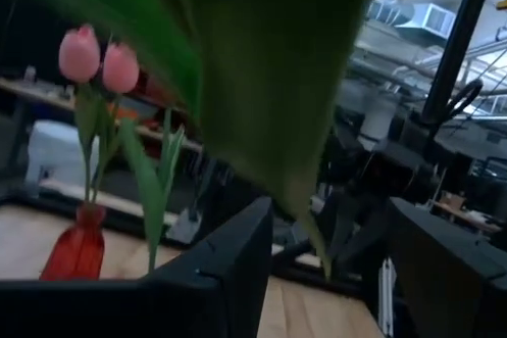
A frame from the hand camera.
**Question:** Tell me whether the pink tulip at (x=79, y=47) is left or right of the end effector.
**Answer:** left

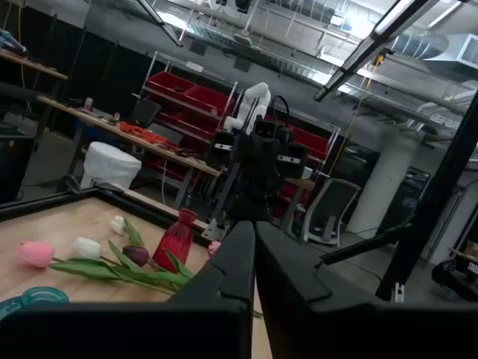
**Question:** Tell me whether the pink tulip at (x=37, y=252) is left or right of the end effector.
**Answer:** left

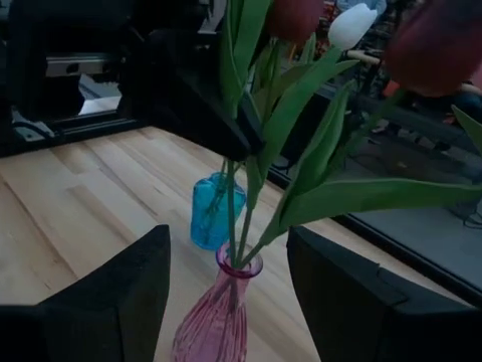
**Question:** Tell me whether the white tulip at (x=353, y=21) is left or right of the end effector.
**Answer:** right

